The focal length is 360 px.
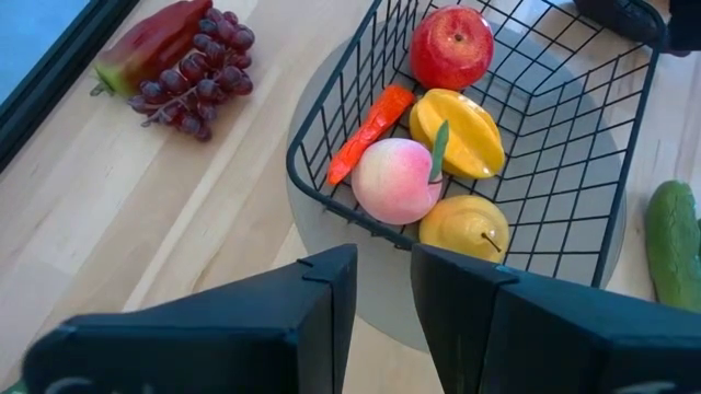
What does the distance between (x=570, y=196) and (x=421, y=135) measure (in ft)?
0.626

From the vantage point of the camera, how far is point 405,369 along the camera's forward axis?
12.55 inches

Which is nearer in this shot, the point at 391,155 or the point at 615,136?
the point at 391,155

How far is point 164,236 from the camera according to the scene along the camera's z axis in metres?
0.312

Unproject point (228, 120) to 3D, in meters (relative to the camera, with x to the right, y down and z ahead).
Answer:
(-0.123, -0.078, 0.348)

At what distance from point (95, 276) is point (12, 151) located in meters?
0.132

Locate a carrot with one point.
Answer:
(369, 135)

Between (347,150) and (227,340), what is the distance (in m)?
0.273

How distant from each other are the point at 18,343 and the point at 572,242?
508 millimetres

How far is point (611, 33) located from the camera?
45.5cm

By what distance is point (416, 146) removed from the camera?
297mm

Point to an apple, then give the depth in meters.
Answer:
(451, 47), 0.326 meters

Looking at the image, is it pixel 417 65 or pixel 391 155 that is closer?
pixel 391 155

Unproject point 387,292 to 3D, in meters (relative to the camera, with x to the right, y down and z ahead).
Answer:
(0.032, 0.087, 0.333)

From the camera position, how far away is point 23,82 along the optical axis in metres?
0.307

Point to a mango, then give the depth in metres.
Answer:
[470, 131], 0.320 metres

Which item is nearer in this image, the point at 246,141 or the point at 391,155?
the point at 391,155

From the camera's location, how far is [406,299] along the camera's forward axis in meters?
0.334

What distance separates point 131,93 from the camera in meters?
0.324

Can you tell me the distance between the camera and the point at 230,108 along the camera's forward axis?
351mm

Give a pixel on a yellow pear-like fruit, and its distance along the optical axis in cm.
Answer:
(466,226), 27.7 cm
